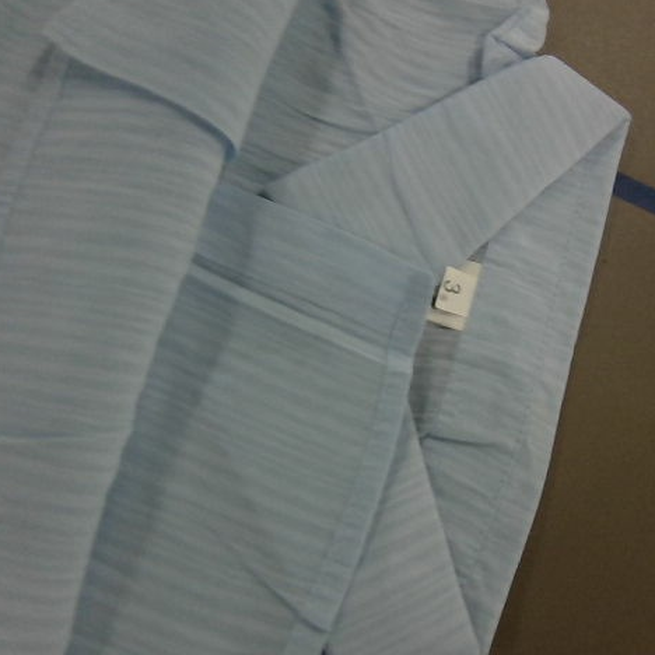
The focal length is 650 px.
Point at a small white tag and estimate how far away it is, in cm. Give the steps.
Position in the image: (455, 294)
Edge pixels: (444, 325), (467, 261)
Apparent size = sqrt((467 - 444)**2 + (325 - 261)**2) = 68 px
Real size ~ 2.4 cm
Depth = focal length * real size / apparent size = 650 * 2.4 / 68 = 22.9 cm
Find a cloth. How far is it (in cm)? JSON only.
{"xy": [231, 451], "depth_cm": 19.5}
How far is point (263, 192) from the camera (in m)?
0.212
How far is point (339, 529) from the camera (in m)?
0.196
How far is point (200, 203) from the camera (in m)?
0.202
